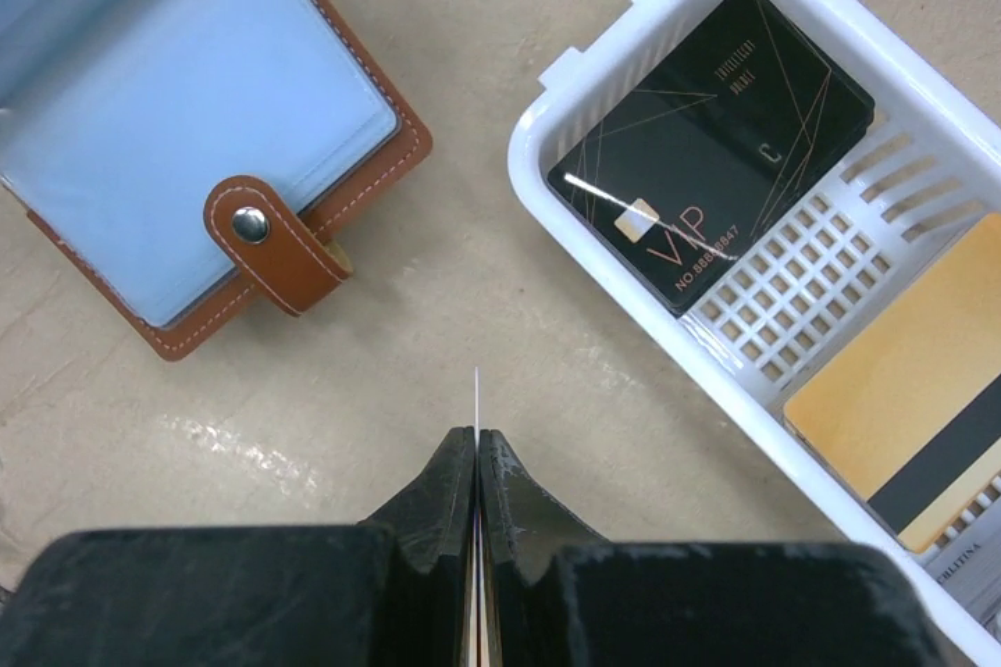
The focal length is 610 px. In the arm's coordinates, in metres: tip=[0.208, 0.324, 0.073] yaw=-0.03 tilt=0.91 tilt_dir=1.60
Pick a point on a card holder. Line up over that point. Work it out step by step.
Card holder: pixel (100, 138)
Going straight down, the gripper lands at: (492, 434)
Error right in the picture ≈ -0.098 m
Error up in the picture ≈ 0.080 m
Picture right, in the arm's axes = (cos(yaw), sin(yaw)) = (cos(-0.03), sin(-0.03)) = (1.000, -0.030)
Picture up, in the arm's axes = (-sin(yaw), cos(yaw)) = (0.030, 1.000)
Move = error right × picture right + error up × picture up = -0.098 × (1.000, -0.030) + 0.080 × (0.030, 1.000) = (-0.096, 0.083) m
New position = tip + move = (0.208, 0.324) + (-0.096, 0.083) = (0.112, 0.407) m
Length of the move = √((-0.096)² + 0.083²) = 0.127 m
Lined up before the move (within 0.02 m)? 0.127 ≥ 0.02, so no
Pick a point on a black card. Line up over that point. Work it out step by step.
Black card: pixel (743, 117)
Going straight down, the gripper lands at: (492, 434)
Error right in the picture ≈ 0.074 m
Error up in the picture ≈ 0.093 m
Picture right, in the arm's axes = (cos(yaw), sin(yaw)) = (cos(-0.03), sin(-0.03)) = (1.000, -0.030)
Picture up, in the arm's axes = (-sin(yaw), cos(yaw)) = (0.030, 1.000)
Move = error right × picture right + error up × picture up = 0.074 × (1.000, -0.030) + 0.093 × (0.030, 1.000) = (0.077, 0.091) m
New position = tip + move = (0.208, 0.324) + (0.077, 0.091) = (0.285, 0.415) m
Length of the move = √(0.077² + 0.091²) = 0.119 m
Lined up before the move (within 0.02 m)? 0.119 ≥ 0.02, so no
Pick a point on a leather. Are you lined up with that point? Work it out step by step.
Leather: pixel (296, 267)
Going straight down, the gripper lands at: (492, 434)
Error right in the picture ≈ -0.048 m
Error up in the picture ≈ 0.047 m
Picture right, in the arm's axes = (cos(yaw), sin(yaw)) = (cos(-0.03), sin(-0.03)) = (1.000, -0.030)
Picture up, in the arm's axes = (-sin(yaw), cos(yaw)) = (0.030, 1.000)
Move = error right × picture right + error up × picture up = -0.048 × (1.000, -0.030) + 0.047 × (0.030, 1.000) = (-0.047, 0.048) m
New position = tip + move = (0.208, 0.324) + (-0.047, 0.048) = (0.161, 0.372) m
Length of the move = √((-0.047)² + 0.048²) = 0.067 m
Lined up (within 0.02 m)? 0.067 ≥ 0.02, so no
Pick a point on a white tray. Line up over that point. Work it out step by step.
White tray: pixel (936, 170)
Going straight down, the gripper lands at: (492, 434)
Error right in the picture ≈ 0.135 m
Error up in the picture ≈ 0.080 m
Picture right, in the arm's axes = (cos(yaw), sin(yaw)) = (cos(-0.03), sin(-0.03)) = (1.000, -0.030)
Picture up, in the arm's axes = (-sin(yaw), cos(yaw)) = (0.030, 1.000)
Move = error right × picture right + error up × picture up = 0.135 × (1.000, -0.030) + 0.080 × (0.030, 1.000) = (0.137, 0.076) m
New position = tip + move = (0.208, 0.324) + (0.137, 0.076) = (0.345, 0.400) m
Length of the move = √(0.137² + 0.076²) = 0.157 m
Lined up before the move (within 0.02 m)? 0.157 ≥ 0.02, so no
